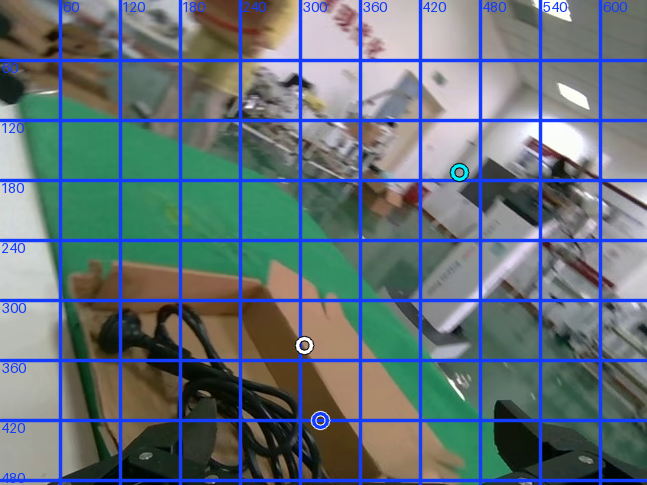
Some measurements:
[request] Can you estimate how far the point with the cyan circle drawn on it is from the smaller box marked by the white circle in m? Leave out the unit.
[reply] 6.64
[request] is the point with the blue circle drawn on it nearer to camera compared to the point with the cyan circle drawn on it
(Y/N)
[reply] Y.
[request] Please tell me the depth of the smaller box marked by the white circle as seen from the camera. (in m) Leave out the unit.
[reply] 0.43
